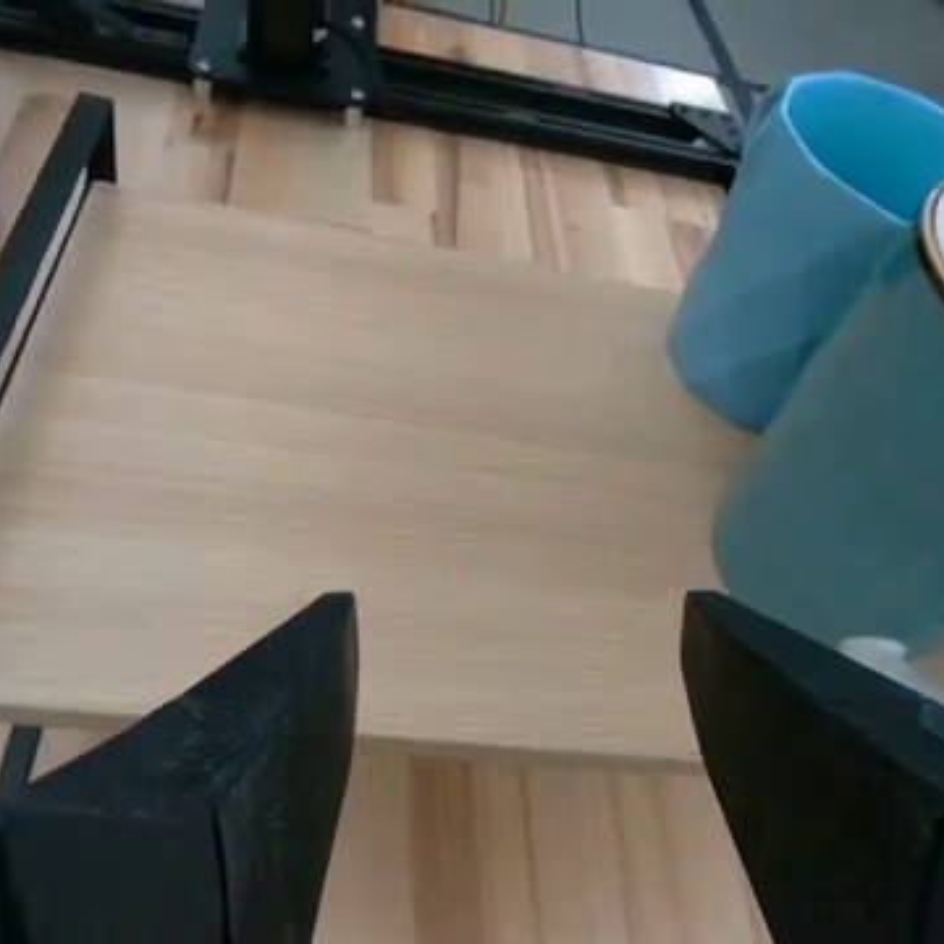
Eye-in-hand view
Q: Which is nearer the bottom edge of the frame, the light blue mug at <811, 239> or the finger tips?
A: The finger tips.
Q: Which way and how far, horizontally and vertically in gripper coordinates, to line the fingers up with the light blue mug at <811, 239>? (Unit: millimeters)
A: 95 mm right; 33 mm up.
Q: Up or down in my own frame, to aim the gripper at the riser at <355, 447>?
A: Down.
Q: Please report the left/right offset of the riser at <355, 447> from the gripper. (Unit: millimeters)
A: 40 mm left.
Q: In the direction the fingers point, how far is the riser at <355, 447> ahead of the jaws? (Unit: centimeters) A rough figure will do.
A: 16 cm.
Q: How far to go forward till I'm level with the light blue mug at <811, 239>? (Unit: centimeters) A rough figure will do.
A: 16 cm.
